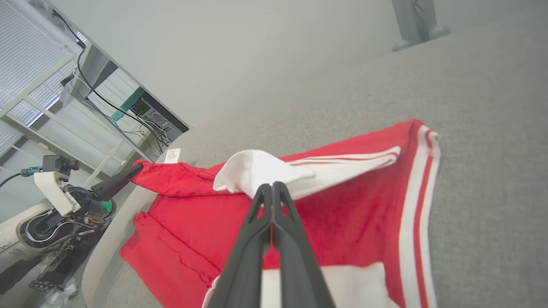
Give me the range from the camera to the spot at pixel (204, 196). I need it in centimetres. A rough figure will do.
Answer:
Depth: 33 centimetres.
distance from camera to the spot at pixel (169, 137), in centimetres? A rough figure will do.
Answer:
Estimated at 158 centimetres.
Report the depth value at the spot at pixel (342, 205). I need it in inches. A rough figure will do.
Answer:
Looks like 7 inches.
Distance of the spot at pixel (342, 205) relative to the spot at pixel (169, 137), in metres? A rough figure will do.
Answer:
The distance is about 1.64 metres.
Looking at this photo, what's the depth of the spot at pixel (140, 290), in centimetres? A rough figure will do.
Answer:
About 28 centimetres from the camera.
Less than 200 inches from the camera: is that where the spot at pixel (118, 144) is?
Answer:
Yes.
